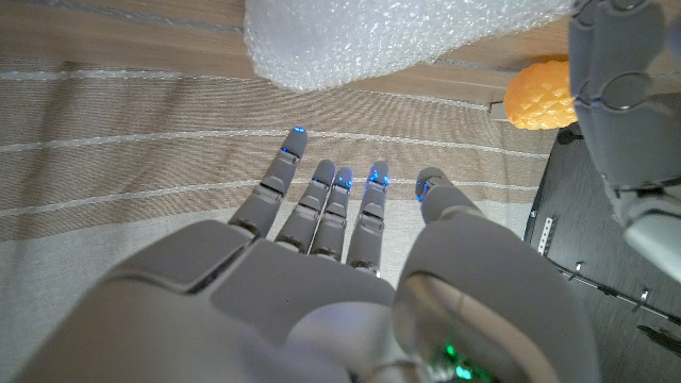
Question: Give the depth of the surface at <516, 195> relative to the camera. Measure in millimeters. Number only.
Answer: 857

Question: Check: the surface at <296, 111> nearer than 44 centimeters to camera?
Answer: No

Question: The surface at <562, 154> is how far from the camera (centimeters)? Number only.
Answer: 170.3

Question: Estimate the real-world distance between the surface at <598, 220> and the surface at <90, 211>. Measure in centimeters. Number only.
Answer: 239.1

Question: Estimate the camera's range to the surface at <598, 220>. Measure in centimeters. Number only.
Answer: 152.0

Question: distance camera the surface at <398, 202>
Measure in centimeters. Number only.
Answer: 71.2

